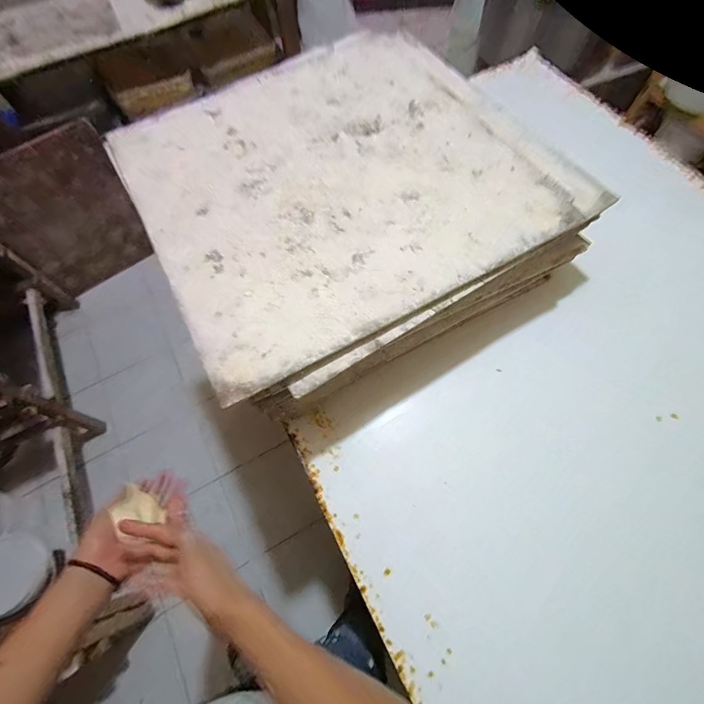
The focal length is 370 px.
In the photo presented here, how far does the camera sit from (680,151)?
5.916ft

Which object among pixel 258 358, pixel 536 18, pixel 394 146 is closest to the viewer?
pixel 258 358

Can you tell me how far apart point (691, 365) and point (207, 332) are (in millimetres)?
773

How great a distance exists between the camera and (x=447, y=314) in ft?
1.912

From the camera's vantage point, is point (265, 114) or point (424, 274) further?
point (265, 114)

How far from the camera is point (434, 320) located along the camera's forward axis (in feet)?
1.912

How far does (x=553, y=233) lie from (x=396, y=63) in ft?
1.615

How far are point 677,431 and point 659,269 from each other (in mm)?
313

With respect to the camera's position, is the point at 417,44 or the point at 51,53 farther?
the point at 51,53

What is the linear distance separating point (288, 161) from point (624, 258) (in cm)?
66.1

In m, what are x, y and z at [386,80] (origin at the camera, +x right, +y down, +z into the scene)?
(0.066, -0.518, 0.711)

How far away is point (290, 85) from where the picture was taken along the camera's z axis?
0.706 metres

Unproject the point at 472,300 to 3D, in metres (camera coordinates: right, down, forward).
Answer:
(0.189, -0.081, 0.584)

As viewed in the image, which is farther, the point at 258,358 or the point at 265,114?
the point at 265,114

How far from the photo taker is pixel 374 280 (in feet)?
1.711

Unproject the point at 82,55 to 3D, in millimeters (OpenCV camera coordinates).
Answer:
(-879, -969, 1217)

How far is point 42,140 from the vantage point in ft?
4.277

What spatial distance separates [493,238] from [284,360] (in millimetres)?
347

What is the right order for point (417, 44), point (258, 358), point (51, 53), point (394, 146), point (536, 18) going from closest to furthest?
point (258, 358) < point (394, 146) < point (417, 44) < point (51, 53) < point (536, 18)

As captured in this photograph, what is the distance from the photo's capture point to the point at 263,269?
1.779 feet

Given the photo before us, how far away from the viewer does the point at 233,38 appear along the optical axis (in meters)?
1.405

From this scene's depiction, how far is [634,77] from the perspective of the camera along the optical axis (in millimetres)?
1834

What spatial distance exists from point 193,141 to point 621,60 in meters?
2.329
